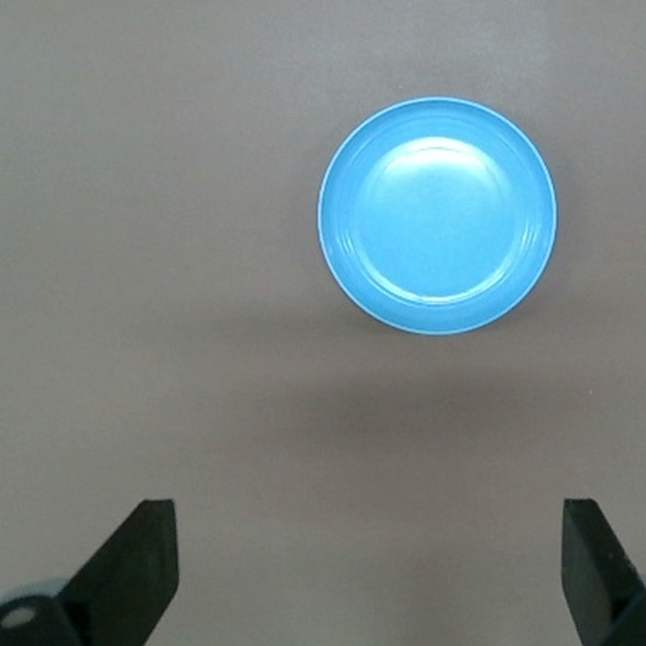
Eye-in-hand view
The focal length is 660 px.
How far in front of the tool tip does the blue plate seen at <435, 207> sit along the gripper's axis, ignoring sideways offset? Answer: About 40.5 cm along the axis.
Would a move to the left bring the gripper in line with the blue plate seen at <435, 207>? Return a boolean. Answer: False
